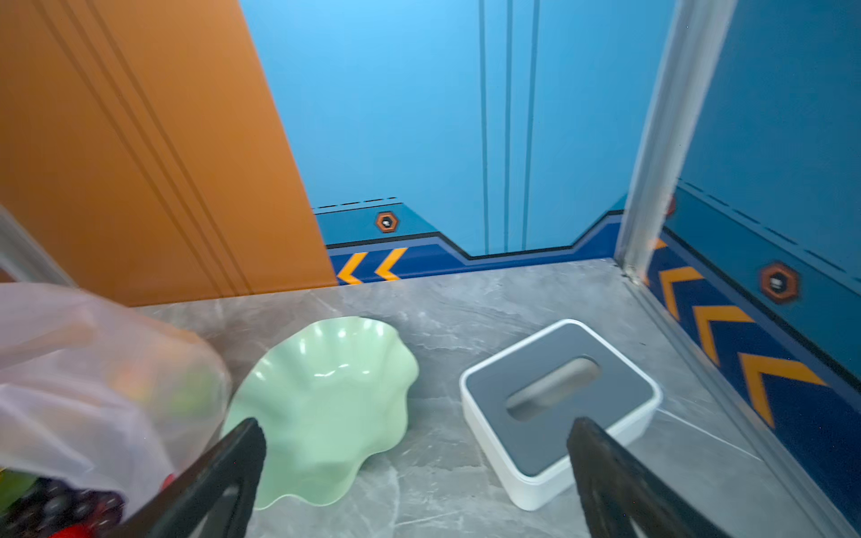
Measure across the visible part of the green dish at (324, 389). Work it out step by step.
True size ≈ 18.8 cm
Edges: (264, 355), (364, 459)
Size in the image = √((364 − 264)² + (459 − 355)²) = 144 px
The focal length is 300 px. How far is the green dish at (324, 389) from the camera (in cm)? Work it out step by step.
Distance = focal length × true size / size in the image = 300 × 18.8 / 144 = 39.2 cm
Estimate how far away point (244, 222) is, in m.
0.587
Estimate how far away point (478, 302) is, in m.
0.528
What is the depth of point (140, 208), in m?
0.575
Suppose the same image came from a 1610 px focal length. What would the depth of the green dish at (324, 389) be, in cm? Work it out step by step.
Distance = focal length × true size / size in the image = 1610 × 18.8 / 144 = 210.2 cm
